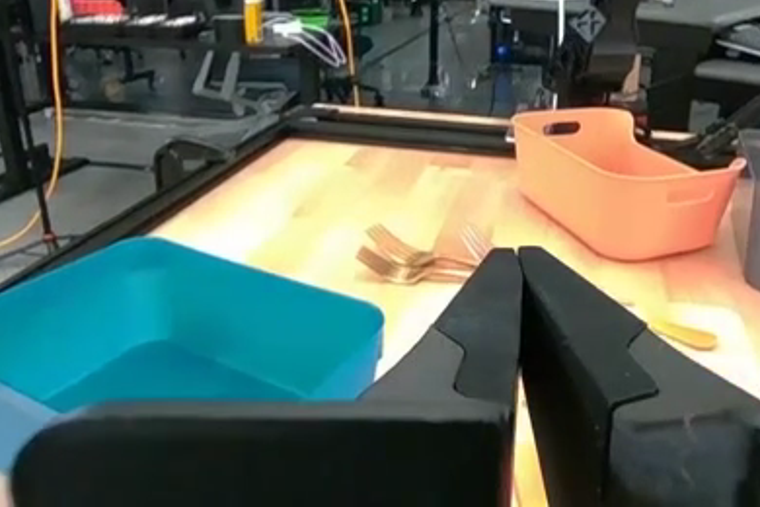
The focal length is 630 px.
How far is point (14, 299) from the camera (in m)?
0.323
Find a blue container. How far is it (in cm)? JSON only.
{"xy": [156, 322], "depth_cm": 39.4}
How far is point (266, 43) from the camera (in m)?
2.064
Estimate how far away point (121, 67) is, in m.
3.633
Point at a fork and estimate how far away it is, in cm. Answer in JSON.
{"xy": [402, 273], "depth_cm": 48.4}
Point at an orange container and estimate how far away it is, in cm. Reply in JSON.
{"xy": [632, 201], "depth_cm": 49.6}
